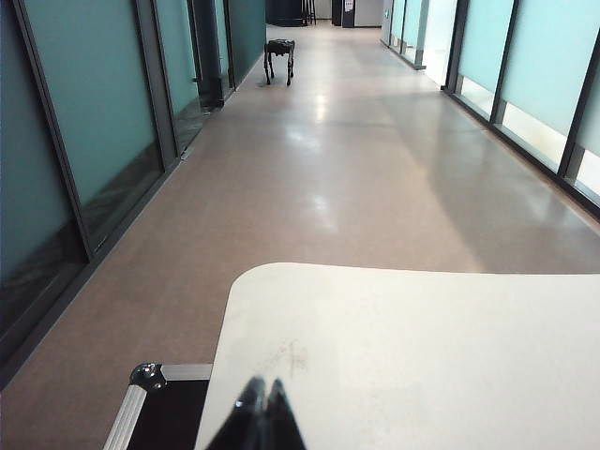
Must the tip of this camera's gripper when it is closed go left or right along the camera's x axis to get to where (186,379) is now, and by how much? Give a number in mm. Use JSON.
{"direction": "left", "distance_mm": 155}

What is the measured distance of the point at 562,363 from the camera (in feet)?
1.030

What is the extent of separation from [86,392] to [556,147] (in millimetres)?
2731

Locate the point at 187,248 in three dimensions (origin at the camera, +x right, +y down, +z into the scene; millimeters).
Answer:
(-558, 105, 1965)

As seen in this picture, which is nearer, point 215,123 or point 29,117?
point 29,117

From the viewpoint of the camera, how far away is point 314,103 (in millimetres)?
4244

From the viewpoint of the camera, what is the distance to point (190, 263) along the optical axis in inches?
72.98

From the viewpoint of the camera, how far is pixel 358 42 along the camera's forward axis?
6401 millimetres

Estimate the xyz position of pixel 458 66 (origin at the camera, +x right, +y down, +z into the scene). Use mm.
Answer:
(1432, -1521, 4060)

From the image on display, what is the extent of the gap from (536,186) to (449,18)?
98.39 inches

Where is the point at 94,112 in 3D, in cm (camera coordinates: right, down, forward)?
(-103.9, -55.1, 208.1)

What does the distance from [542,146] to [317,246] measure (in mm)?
1788

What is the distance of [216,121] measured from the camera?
377.4 centimetres

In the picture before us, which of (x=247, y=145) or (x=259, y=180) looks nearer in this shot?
(x=259, y=180)

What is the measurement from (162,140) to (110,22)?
76.4 cm

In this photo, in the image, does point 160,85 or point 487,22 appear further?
point 487,22

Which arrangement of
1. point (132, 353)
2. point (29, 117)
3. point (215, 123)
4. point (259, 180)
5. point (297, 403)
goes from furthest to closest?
1. point (215, 123)
2. point (259, 180)
3. point (29, 117)
4. point (132, 353)
5. point (297, 403)

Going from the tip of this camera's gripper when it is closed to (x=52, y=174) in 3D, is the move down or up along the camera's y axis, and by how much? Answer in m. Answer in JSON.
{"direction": "up", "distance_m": 0.245}

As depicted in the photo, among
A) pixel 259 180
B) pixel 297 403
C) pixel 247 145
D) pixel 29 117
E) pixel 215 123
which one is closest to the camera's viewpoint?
pixel 297 403

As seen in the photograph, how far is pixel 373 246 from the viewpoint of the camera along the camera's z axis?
1933mm

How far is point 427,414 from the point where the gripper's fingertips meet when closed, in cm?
21.7

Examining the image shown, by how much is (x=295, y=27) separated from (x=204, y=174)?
5.351 meters

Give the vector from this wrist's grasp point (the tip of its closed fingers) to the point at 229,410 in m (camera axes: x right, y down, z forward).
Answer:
(-0.042, 0.083, 0.185)

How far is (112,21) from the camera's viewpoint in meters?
2.250

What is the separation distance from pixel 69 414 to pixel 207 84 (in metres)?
3.289

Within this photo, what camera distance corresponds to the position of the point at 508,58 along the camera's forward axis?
307.4cm

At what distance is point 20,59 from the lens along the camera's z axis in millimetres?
1549
